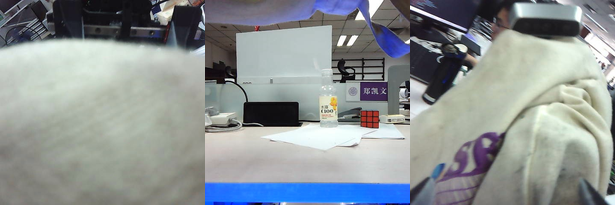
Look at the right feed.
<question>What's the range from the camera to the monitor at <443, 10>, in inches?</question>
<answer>50.9in.</answer>
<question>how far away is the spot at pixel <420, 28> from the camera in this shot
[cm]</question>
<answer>138.7cm.</answer>
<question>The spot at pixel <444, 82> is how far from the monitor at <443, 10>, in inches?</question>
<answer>30.6in.</answer>
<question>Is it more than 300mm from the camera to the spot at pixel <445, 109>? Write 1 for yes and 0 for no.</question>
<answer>0</answer>
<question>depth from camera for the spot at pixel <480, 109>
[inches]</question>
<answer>6.0in.</answer>
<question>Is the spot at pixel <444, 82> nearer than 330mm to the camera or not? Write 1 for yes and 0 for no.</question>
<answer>0</answer>
